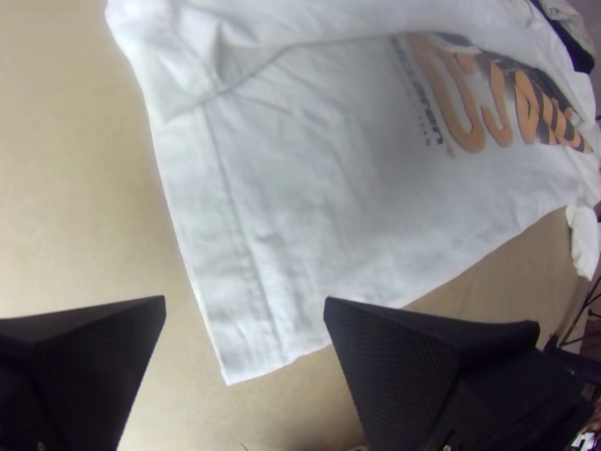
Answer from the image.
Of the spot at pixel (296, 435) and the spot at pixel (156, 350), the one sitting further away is the spot at pixel (296, 435).
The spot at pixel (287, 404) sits 144 millimeters from the camera.
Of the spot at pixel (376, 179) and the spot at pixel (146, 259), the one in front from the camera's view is the spot at pixel (146, 259).
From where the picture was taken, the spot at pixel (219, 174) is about 137 millimeters away.
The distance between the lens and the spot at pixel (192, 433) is 128 millimeters.
